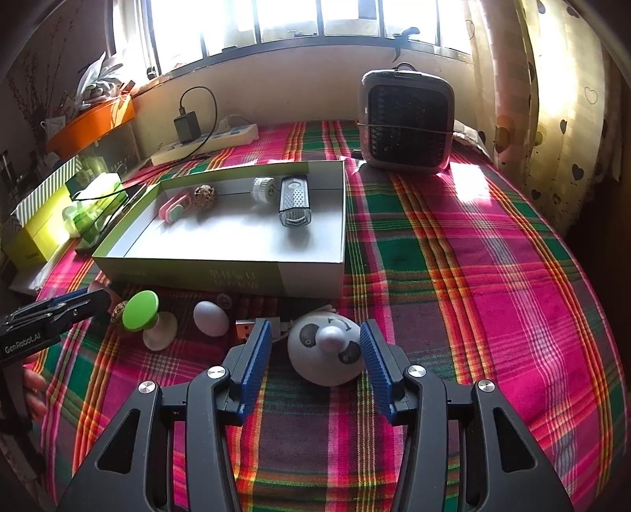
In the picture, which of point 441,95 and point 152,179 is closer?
point 441,95

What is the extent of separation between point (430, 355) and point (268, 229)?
167 mm

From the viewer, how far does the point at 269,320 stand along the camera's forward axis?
0.138 m

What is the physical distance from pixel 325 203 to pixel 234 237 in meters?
0.095

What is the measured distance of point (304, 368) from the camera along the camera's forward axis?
120mm

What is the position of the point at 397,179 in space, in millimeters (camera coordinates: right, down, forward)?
(101, -103, 268)

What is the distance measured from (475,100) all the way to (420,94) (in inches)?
11.84

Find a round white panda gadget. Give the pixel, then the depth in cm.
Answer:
(325, 357), 11.7 cm

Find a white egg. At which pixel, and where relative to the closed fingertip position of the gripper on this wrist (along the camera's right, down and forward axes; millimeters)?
[211,317], offset (-62, -4, 5)

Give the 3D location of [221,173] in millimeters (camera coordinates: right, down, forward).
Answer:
(-105, -103, 250)

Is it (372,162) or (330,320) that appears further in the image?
(372,162)

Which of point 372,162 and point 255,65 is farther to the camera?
point 255,65

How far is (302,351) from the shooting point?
122 mm

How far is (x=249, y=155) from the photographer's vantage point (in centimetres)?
35.6

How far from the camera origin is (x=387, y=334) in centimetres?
14.0

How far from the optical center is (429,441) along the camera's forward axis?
0.045m

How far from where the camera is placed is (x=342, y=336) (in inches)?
4.62

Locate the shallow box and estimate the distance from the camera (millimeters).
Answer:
(308, 279), 146 millimeters

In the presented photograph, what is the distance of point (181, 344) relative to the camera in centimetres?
14.4

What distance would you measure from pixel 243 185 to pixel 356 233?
14.4 centimetres
